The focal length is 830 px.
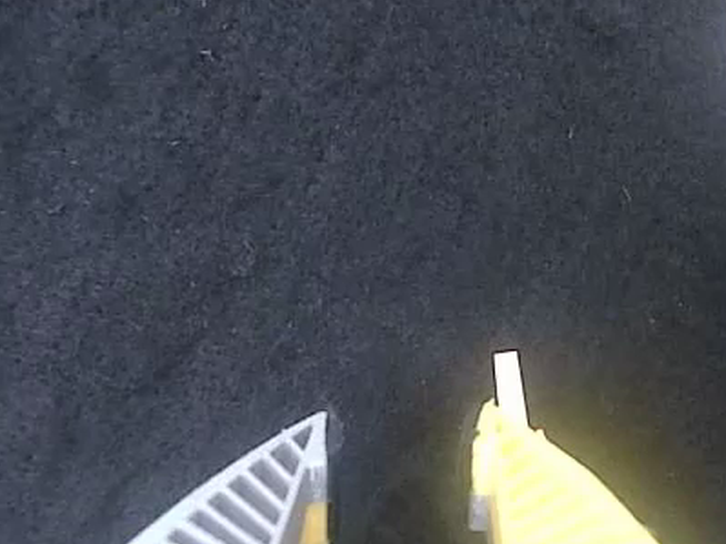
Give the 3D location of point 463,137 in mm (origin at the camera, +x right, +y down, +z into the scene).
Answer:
(20, -27, 166)

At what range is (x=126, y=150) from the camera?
0.16m

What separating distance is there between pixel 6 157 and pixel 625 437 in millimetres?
129

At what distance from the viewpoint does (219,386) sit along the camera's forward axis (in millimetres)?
154

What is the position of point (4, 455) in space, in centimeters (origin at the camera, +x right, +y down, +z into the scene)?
(-6.2, 3.2, 14.9)

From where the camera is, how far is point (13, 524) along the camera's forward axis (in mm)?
147

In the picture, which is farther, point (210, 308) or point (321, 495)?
point (210, 308)

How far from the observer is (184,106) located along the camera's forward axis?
6.39 inches

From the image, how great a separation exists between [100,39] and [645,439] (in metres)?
0.13

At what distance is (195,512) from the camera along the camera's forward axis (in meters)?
0.10

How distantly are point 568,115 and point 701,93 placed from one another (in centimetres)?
3.0

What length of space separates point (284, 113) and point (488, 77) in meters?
0.04

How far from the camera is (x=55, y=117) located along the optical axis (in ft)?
0.53

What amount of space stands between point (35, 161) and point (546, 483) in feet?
0.36

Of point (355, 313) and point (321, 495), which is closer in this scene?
point (321, 495)

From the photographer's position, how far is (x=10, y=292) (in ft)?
0.51

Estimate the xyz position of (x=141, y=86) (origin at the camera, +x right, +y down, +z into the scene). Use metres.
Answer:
(-0.042, -0.035, 0.162)

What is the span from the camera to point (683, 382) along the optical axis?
16.4 cm

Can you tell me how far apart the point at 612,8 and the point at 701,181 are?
0.04 meters

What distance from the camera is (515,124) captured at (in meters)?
0.17

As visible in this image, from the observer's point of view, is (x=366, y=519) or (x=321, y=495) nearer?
(x=321, y=495)
